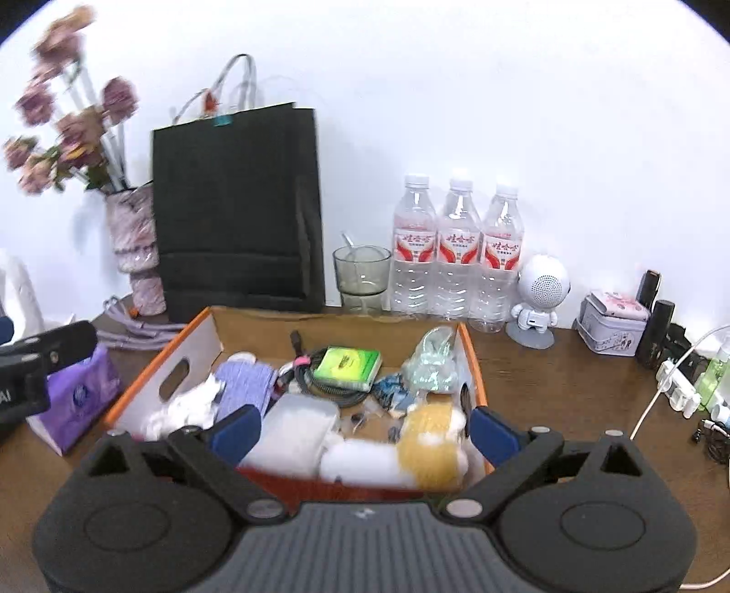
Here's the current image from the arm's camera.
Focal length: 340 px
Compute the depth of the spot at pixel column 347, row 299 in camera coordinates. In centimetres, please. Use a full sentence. From the viewpoint of this photo, the spot at pixel column 347, row 299 is 49.5 centimeters away.
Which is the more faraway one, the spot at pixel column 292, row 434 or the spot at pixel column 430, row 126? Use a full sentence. Out of the spot at pixel column 292, row 434 and the spot at pixel column 430, row 126, the one further from the camera is the spot at pixel column 430, row 126.
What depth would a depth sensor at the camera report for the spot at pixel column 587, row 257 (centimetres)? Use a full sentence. The estimated depth of the spot at pixel column 587, row 257 from the camera is 45.3 centimeters.
